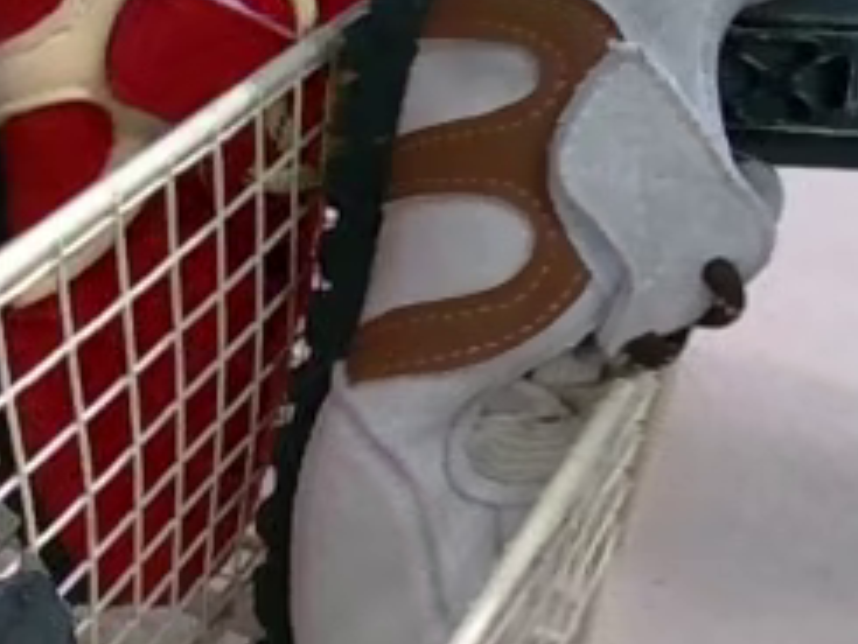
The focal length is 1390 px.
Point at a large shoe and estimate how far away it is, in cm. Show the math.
Pixel: (544, 201)
Endpoints: (342, 215), (693, 326)
Size in pixels = sqrt((693 - 342)^2 + (326 - 215)^2) = 368 px
Physical size: about 5.5 cm
Distance from the camera = focal length * physical size / size in pixels = 1390 * 5.5 / 368 = 20.8 cm
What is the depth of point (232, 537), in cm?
28.3
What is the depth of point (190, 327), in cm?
23.5
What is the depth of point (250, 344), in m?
0.25
